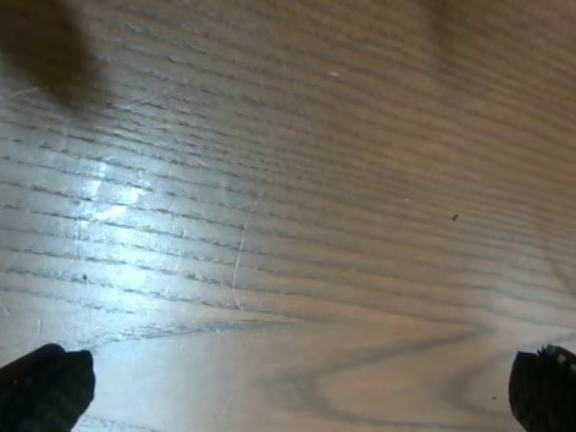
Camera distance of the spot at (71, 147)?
12.9 cm.
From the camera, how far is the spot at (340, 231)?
17.2 cm.
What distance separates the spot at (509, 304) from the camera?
22.8 cm.
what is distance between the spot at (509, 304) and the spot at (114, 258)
18.5 cm.
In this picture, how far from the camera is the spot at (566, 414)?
8.3 cm.
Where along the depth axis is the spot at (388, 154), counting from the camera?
16.0 cm.
